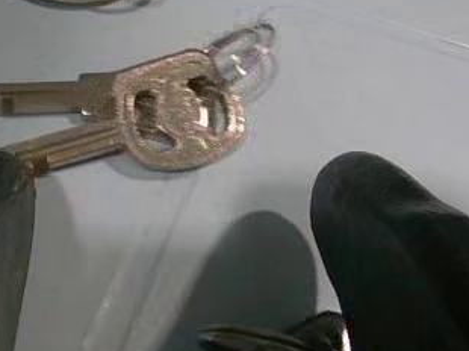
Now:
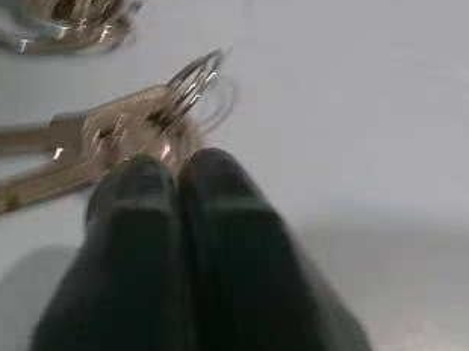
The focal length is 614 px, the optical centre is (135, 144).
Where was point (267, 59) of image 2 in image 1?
[299, 29]
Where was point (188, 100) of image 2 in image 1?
[217, 67]
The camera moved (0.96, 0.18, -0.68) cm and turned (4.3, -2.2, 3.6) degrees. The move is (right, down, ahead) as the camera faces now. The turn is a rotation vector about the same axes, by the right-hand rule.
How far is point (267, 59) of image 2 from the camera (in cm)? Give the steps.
Same point in image 1: (299, 29)
Lens distortion: small
Without the rotation = (299, 29) rotated by (-4.3, 2.2, -3.6) degrees = (316, 64)
Parallax in x = 316 - 267 = 49 px
Pixels from centre = 316 - 135 = 181 px
Depth = (focal length · move right - pixels from centre · move ahead) / parallax = (614 · 0.96 - 181 · (-0.68)) / 49 = (589.44 - (-123.08)) / 49 = 712.52 / 49 = 14.5 cm
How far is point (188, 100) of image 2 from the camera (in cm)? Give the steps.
Same point in image 1: (217, 67)
Lens distortion: small
Without the rotation = (217, 67) rotated by (-4.3, 2.2, -3.6) degrees = (237, 107)
Parallax in x = 237 - 188 = 49 px
Pixels from centre = 237 - 135 = 102 px
Depth = (focal length · move right - pixels from centre · move ahead) / parallax = (614 · 0.96 - 102 · (-0.68)) / 49 = (589.44 - (-69.36)) / 49 = 658.8 / 49 = 13.4 cm
